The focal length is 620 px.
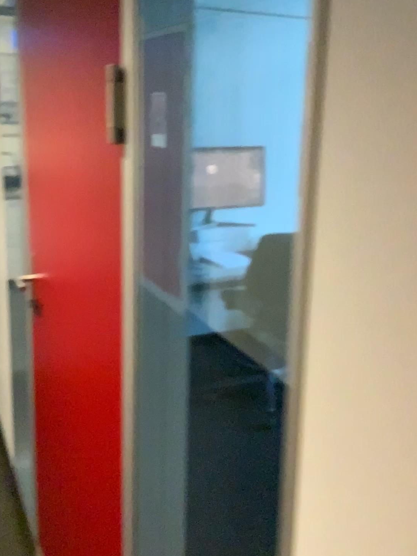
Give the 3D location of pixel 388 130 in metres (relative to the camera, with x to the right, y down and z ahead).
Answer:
(0.13, -0.10, 0.43)

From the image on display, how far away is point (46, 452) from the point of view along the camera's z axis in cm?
207

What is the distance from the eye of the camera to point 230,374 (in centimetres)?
108

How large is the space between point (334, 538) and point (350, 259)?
24 cm

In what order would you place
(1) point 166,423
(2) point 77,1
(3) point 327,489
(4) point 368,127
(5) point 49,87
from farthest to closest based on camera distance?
(5) point 49,87 > (2) point 77,1 > (1) point 166,423 > (3) point 327,489 > (4) point 368,127

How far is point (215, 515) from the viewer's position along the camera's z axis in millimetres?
1141

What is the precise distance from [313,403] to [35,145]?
141 centimetres

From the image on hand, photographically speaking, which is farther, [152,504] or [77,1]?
[77,1]

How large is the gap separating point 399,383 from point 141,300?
2.00ft

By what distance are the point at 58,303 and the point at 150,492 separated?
0.72 m

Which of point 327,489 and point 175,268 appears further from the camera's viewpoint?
point 175,268

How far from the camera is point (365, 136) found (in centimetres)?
45

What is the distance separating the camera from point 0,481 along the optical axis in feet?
8.66

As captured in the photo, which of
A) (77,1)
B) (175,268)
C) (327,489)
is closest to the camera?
(327,489)

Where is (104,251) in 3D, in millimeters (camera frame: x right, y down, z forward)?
(-198, -51, 1171)

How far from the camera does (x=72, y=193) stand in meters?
1.38

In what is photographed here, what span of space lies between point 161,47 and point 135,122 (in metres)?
0.12

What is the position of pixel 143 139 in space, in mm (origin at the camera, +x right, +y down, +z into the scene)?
(-100, -215, 948)

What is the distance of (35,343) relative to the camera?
6.72 feet

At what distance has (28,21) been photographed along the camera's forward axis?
1601 millimetres

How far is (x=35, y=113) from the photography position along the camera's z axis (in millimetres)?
1678

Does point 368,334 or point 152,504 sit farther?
point 152,504

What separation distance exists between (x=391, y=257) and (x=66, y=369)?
1340 mm
